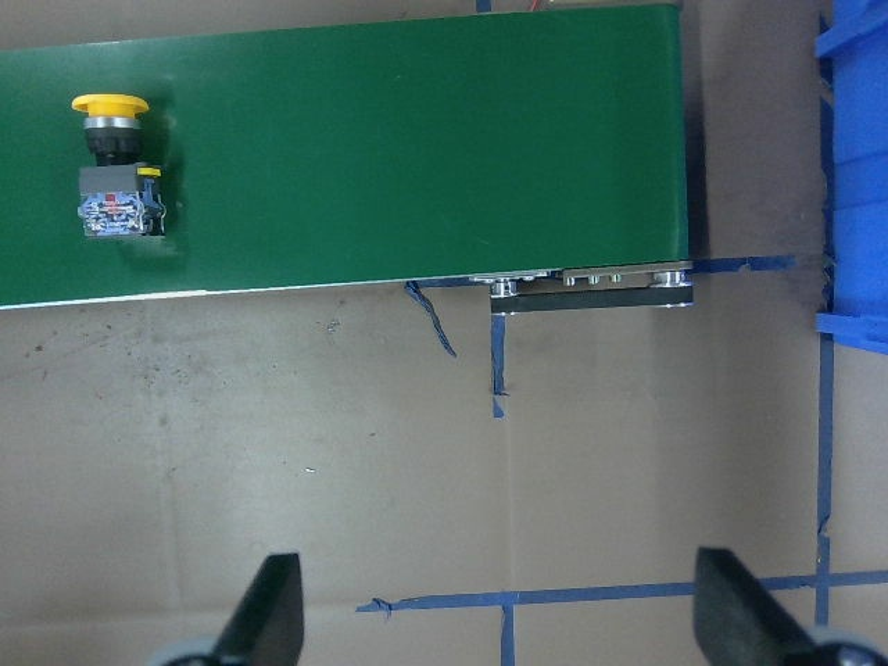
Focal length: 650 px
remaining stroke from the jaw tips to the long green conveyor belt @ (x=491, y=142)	23.9 cm.
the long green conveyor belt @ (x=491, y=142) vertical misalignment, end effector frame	Up 14.5 cm.
